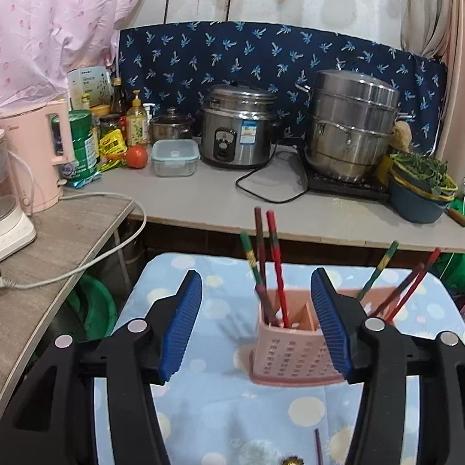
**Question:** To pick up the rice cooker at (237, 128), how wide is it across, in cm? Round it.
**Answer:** Somewhere near 24cm.

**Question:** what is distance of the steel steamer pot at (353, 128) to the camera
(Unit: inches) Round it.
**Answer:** Roughly 26in.

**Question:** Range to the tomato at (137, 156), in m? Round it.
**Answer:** Looks like 0.77m.

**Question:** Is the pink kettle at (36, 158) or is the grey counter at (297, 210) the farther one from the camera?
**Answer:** The grey counter, by depth.

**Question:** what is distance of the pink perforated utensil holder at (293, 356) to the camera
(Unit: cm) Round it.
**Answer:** The pink perforated utensil holder at (293, 356) sits about 27cm away.

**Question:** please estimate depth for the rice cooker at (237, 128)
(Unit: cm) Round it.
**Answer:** 78cm or so.

